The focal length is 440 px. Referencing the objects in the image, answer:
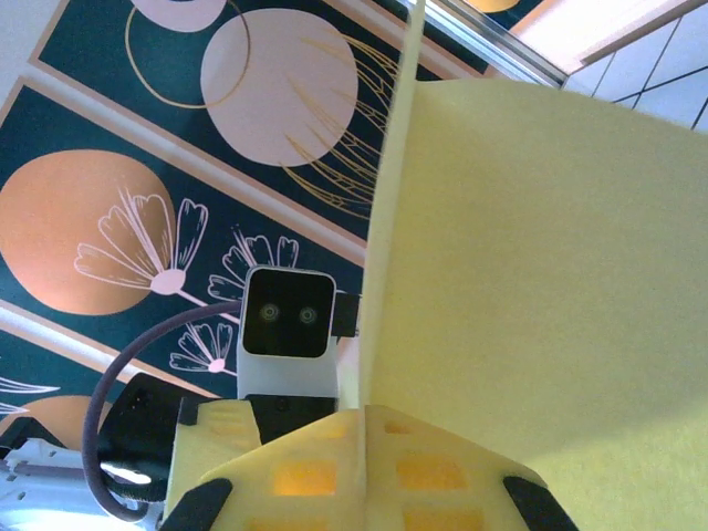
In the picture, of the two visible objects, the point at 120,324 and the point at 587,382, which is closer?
the point at 587,382

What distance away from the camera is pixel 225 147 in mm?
707

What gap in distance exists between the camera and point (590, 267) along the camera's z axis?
0.175m

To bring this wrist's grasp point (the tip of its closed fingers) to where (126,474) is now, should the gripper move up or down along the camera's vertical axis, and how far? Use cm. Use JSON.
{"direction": "down", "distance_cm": 7.9}

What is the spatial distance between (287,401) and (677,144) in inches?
7.99

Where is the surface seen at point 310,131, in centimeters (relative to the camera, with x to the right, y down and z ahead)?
(-7.2, -23.1, 72.4)

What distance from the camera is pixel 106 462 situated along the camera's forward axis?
238mm

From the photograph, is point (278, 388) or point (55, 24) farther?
point (55, 24)

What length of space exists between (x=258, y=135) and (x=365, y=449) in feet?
2.319

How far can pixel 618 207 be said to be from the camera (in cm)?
17.9

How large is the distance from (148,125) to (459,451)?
2.467 feet

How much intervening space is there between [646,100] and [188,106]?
632 millimetres

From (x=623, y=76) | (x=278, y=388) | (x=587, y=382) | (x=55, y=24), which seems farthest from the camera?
(x=55, y=24)

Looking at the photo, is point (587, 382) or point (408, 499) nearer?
point (408, 499)

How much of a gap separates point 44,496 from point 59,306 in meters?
0.442

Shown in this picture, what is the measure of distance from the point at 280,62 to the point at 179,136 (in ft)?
0.665

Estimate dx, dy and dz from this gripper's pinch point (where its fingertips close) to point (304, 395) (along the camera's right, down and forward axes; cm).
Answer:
(-2.6, 2.6, 11.8)

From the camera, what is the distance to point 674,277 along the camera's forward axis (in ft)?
0.567

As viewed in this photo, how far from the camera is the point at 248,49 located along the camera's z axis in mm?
699

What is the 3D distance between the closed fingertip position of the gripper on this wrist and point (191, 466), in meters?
0.067

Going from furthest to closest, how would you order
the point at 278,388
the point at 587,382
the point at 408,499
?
1. the point at 278,388
2. the point at 587,382
3. the point at 408,499

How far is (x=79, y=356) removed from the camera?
69.7 cm

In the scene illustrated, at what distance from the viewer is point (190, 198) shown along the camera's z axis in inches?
27.78

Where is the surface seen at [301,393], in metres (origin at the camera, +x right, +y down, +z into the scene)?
(-0.025, 0.060, 0.212)

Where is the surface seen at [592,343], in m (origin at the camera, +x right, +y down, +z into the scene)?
(0.094, 0.029, 0.171)

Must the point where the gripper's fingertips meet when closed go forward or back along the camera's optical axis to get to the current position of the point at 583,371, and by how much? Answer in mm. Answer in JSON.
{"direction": "forward", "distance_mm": 77}

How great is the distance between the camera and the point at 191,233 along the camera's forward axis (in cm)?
71.0
